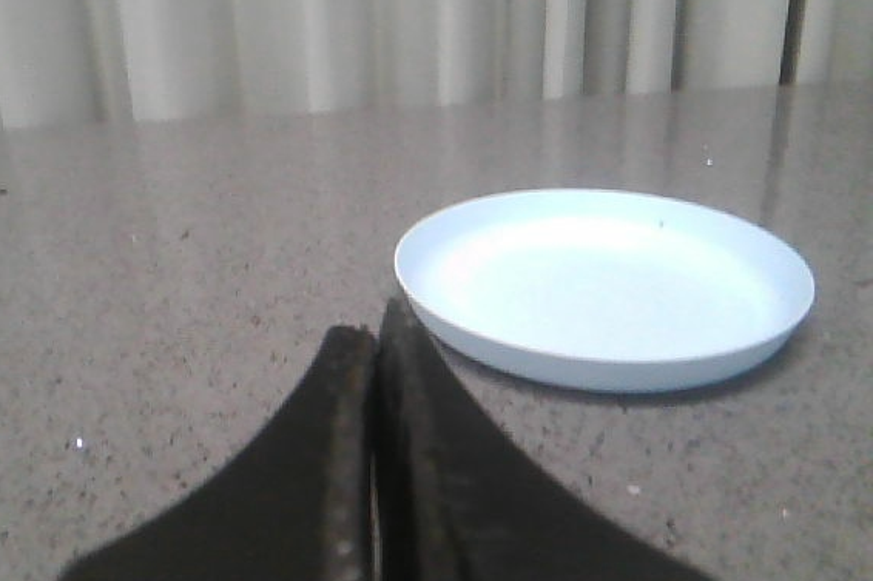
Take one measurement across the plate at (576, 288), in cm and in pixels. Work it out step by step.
Actual size ≈ 17.1 cm
Edge pixels: (400, 283), (813, 298)
Size in the image = √((813 - 400)² + (298 - 283)²) = 413 px
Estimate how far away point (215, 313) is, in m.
0.36
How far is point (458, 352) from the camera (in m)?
0.32
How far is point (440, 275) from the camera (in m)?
0.38
